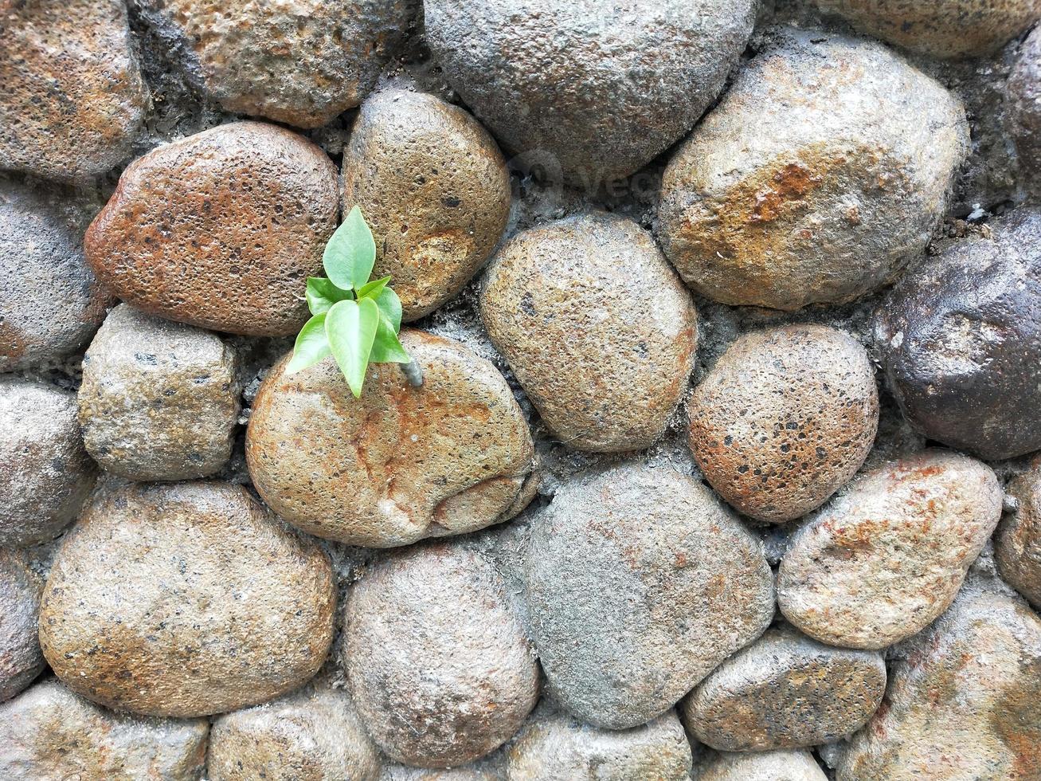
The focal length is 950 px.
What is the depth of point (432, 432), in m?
0.638
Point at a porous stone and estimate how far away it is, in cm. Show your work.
Location: (812, 175)
Endpoints: (678, 268), (939, 85)
Size in the image = sqrt((939 - 678)^2 + (268 - 85)^2) = 319 px
Real size ≈ 19.9 cm
Distance = focal length * real size / size in the image = 950 * 19.9 / 319 = 59.3 cm
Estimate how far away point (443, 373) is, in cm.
62.4
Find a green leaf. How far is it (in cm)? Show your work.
Location: (353, 338)
Endpoints: (353, 301), (354, 397)
Size in the image = sqrt((354 - 353)^2 + (397 - 301)^2) = 96 px
Real size ≈ 5.7 cm
Distance = focal length * real size / size in the image = 950 * 5.7 / 96 = 56.4 cm
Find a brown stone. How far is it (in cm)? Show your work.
Location: (219, 228)
Endpoints: (91, 265), (338, 197)
Size in the image = sqrt((338 - 91)^2 + (265 - 197)^2) = 256 px
Real size ≈ 16.2 cm
Distance = focal length * real size / size in the image = 950 * 16.2 / 256 = 60.1 cm
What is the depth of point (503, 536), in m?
0.704
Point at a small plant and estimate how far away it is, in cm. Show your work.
Location: (351, 311)
Endpoints: (351, 210), (357, 396)
Size in the image = sqrt((357 - 351)^2 + (396 - 210)^2) = 186 px
Real size ≈ 11.2 cm
Distance = focal length * real size / size in the image = 950 * 11.2 / 186 = 57.2 cm
